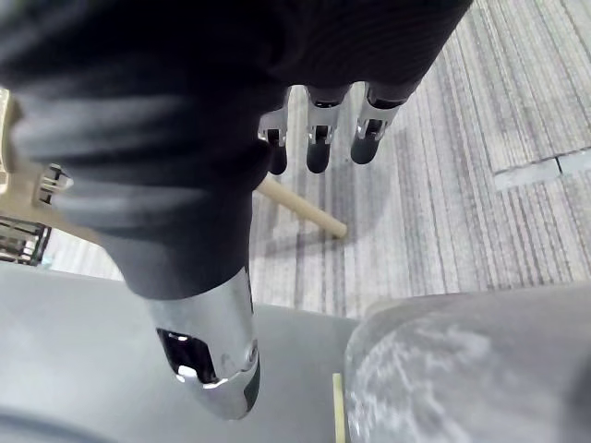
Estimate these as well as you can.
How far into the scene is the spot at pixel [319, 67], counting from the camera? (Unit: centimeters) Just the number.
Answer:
6.3
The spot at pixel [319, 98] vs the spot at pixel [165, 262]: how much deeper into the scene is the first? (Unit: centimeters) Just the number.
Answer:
7.4
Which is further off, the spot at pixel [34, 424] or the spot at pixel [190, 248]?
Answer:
spot at pixel [34, 424]
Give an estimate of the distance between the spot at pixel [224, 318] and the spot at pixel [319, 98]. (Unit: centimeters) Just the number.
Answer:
10.8
